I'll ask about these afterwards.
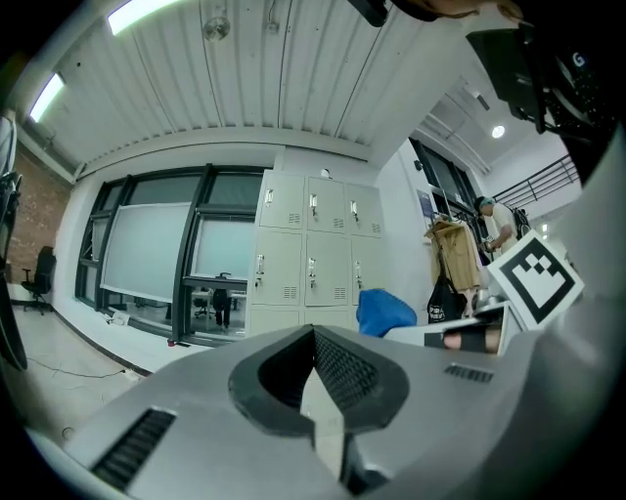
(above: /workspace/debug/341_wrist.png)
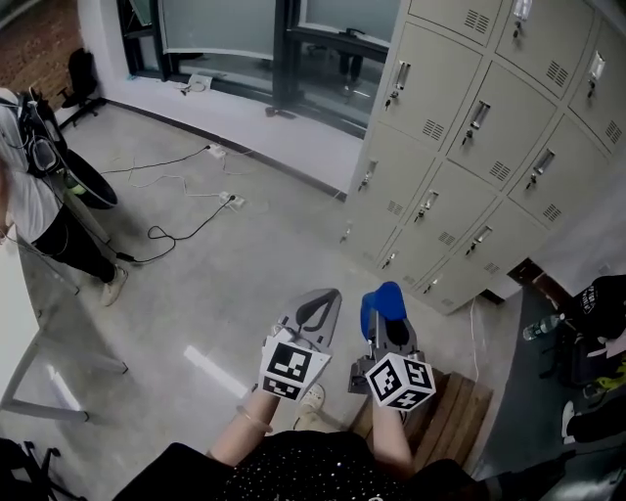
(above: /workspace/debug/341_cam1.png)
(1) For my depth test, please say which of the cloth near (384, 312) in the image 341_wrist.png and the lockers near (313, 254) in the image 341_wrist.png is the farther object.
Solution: The lockers.
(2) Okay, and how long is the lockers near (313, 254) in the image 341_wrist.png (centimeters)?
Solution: About 44.2 centimeters.
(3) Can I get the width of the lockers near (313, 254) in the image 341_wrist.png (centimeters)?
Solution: About 26.8 centimeters.
